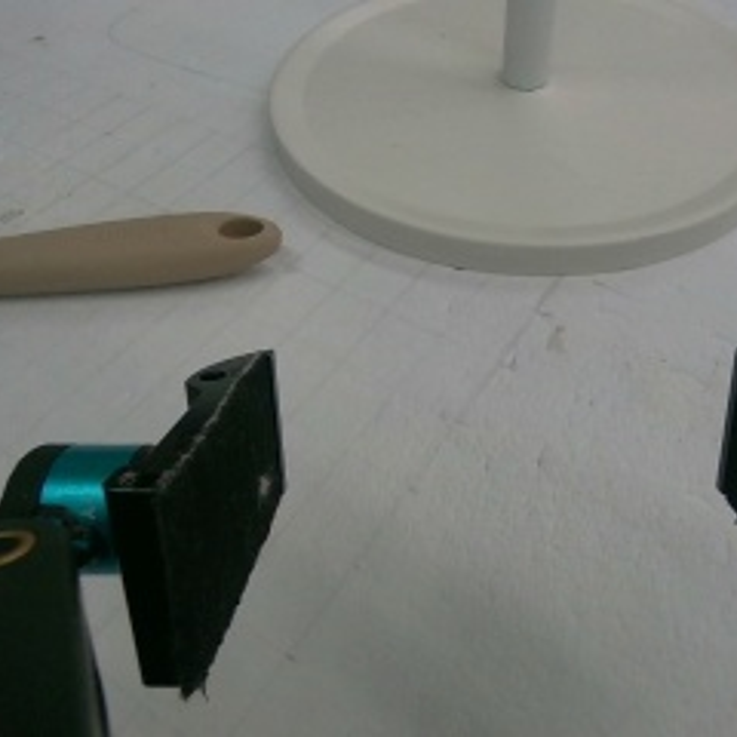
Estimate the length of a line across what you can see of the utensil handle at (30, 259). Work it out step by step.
Actual size ≈ 1.9 cm
Opposite edges: (28, 236), (35, 297)
Apparent size = √((35 - 28)² + (297 - 236)²) = 61 px
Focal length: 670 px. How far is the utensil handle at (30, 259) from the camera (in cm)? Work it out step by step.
Distance from the camera = focal length · actual size / apparent size = 670 · 1.9 / 61 = 20.9 cm
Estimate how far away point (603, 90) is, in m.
0.263
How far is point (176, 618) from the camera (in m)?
0.069
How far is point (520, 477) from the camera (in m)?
0.168
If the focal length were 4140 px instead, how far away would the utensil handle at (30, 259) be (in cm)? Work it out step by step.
Distance from the camera = focal length · actual size / apparent size = 4140 · 1.9 / 61 = 129.0 cm
